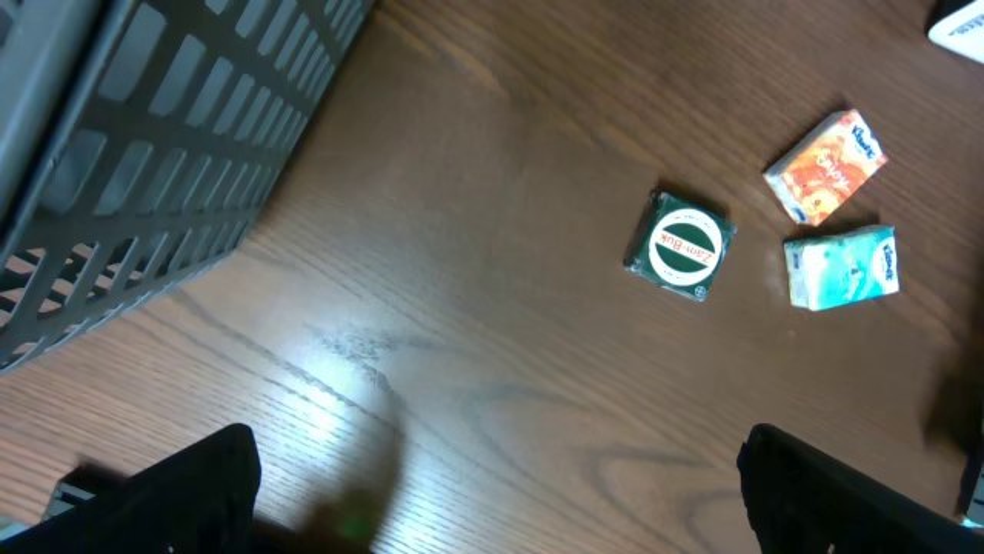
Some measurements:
Figure out the distance from the fingertips to the green packet at (841,266). Report lengths in centimetres. Roughly 37.7cm.
How far left or right of the fingertips is the round label at (684,239) in centimetres? 13.7cm right.
Measured only along the gripper's pointing direction, how far away from the fingertips is the round label at (684,239) in centimetres? Roughly 26.7cm.
